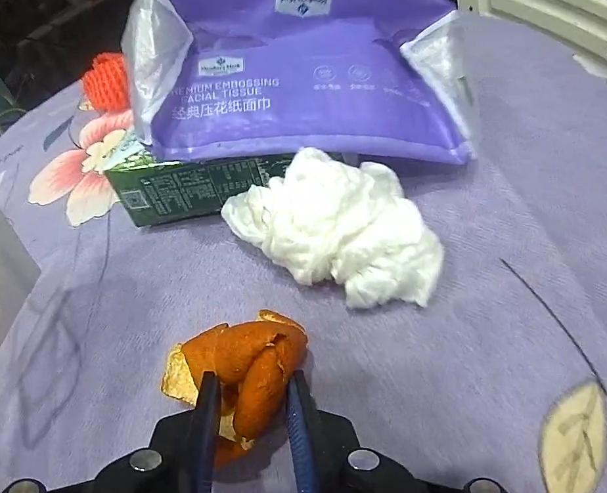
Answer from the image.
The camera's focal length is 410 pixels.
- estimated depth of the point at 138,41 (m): 0.144
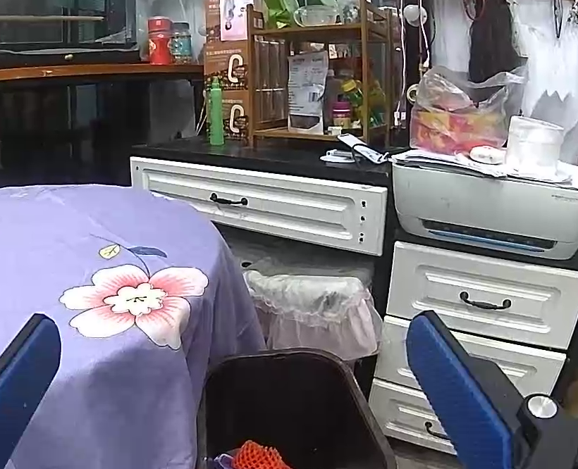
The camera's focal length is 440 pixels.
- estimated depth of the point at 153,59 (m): 1.291
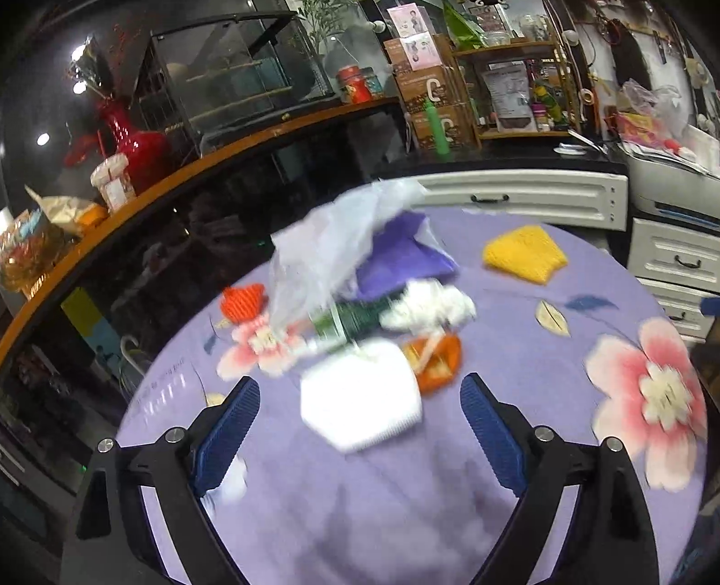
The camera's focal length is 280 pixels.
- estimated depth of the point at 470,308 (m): 0.262
